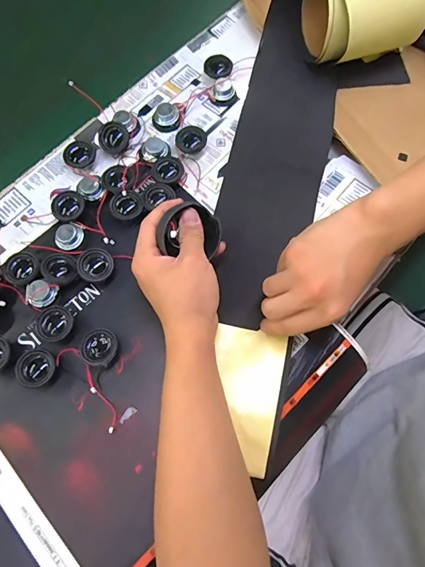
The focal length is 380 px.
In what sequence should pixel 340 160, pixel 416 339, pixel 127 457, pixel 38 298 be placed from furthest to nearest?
pixel 416 339 → pixel 340 160 → pixel 38 298 → pixel 127 457

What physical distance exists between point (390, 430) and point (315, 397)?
0.154 meters

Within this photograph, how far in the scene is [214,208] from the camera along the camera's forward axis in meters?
0.423

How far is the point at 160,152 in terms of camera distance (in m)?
0.436

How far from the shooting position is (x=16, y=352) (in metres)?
0.371

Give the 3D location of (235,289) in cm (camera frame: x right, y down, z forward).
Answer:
(2.4, 0.7, 39.9)

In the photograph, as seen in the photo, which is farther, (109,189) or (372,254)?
(109,189)

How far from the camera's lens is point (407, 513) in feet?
1.077

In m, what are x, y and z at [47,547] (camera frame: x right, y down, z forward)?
(-0.139, 0.223, 0.317)

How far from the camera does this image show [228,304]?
0.390 meters

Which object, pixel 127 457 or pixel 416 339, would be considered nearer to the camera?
pixel 127 457

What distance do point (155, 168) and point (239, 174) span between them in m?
0.096

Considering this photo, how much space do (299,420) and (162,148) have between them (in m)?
0.329

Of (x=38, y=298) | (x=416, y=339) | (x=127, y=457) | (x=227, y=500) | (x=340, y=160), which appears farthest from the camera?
(x=416, y=339)

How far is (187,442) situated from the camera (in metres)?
0.288

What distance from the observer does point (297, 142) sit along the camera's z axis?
43.4 cm

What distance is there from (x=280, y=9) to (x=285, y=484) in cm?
63.0

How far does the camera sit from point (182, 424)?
29.3 cm

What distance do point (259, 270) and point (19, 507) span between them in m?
0.314

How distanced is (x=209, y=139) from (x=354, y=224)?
22.8cm

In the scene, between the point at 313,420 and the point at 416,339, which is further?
the point at 416,339

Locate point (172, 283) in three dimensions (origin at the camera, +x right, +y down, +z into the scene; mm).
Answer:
(-34, 0, 317)

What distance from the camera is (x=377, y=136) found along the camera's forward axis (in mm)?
447
